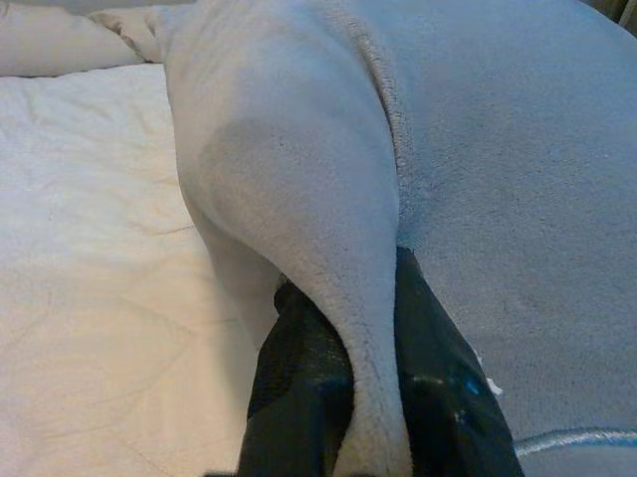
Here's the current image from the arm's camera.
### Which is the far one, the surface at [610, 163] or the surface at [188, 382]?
surface at [188, 382]

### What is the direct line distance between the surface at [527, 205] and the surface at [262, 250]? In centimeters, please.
7.2

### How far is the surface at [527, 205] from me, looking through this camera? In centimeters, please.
10.3

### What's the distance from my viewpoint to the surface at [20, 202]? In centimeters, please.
45.5

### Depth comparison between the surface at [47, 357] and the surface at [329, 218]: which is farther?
surface at [47, 357]

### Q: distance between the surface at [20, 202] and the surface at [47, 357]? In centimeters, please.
24.5

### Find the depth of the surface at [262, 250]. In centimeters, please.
6.6

